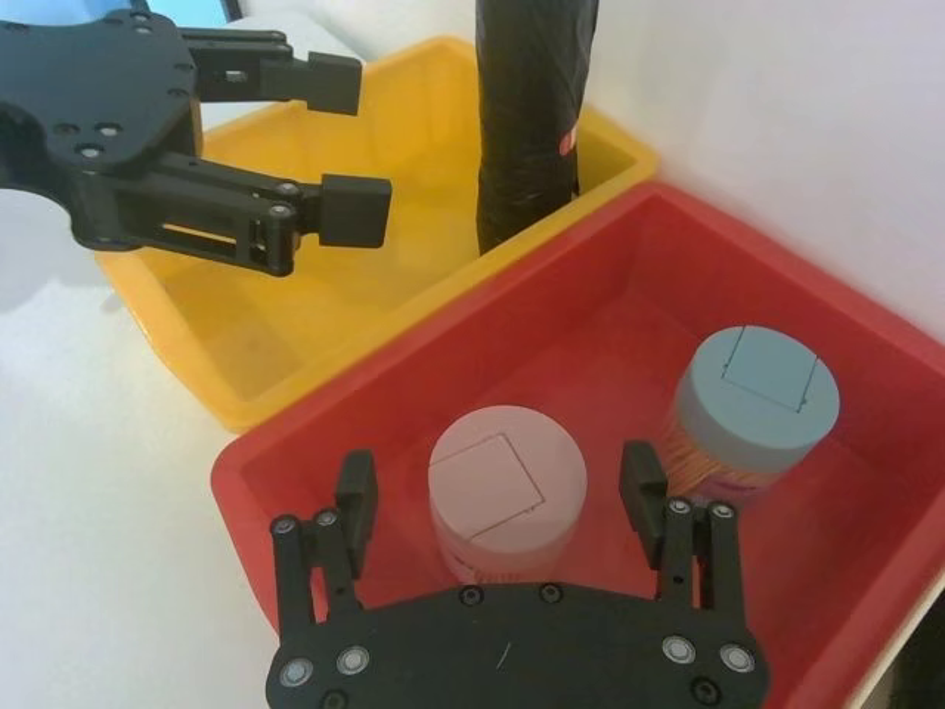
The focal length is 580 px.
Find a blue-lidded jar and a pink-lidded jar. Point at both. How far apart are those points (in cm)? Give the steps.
Blue-lidded jar: pixel (756, 406), depth ~ 19.2 cm
Pink-lidded jar: pixel (505, 489), depth ~ 17.7 cm
Gap in the image plane ~ 8.8 cm
Depth gap = 19.2 - 17.7 = 1.5 cm
Total distance = sqrt(gap in the image plane**2 + depth gap**2) = sqrt(8.8**2 + 1.5**2) = 8.9 cm
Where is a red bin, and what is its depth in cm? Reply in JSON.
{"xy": [297, 445], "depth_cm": 21.1}
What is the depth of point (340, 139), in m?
0.358
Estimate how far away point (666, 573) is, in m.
0.133
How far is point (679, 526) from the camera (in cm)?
14.5
